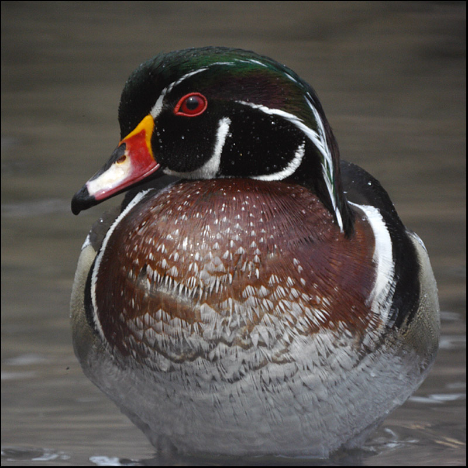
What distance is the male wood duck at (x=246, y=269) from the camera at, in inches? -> Close to 17.5 in.
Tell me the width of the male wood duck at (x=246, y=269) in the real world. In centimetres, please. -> Best guess: 15.0 cm.
